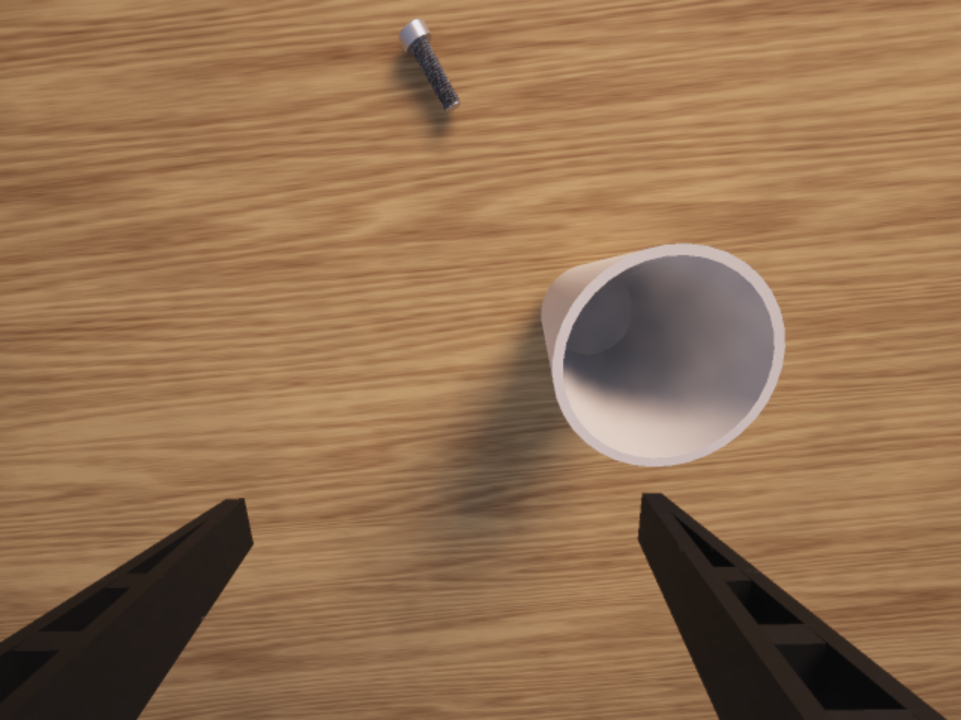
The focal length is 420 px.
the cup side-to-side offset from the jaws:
right by 3 inches
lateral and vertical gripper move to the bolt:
left by 1 inch, then up by 5 inches
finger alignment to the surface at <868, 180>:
right by 7 inches, then up by 3 inches
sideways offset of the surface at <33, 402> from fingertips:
left by 9 inches
